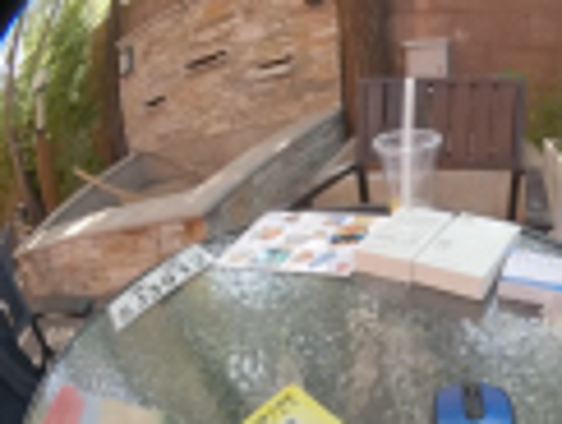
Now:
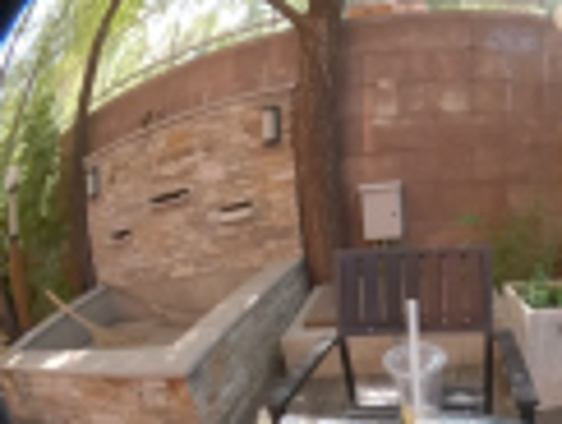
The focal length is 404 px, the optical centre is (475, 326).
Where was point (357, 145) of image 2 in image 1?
[405, 4]
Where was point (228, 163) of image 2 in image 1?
[268, 23]
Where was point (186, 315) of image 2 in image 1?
[216, 168]
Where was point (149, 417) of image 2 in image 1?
hidden
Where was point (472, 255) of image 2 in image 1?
[504, 88]
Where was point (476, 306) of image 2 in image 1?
[506, 140]
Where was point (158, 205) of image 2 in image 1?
[194, 69]
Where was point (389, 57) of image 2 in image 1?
out of view
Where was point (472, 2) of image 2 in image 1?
out of view
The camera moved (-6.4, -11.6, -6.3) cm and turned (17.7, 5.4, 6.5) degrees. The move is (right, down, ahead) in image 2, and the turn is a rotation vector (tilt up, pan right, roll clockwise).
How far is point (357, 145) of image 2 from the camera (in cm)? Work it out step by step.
Same point in image 1: (405, 4)
Lens distortion: too large to triangulate
Depth by eye ≈ 294.1 cm
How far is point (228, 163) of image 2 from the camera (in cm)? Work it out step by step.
Same point in image 1: (268, 23)
Lens distortion: too large to triangulate
Depth by eye ≈ 260.2 cm
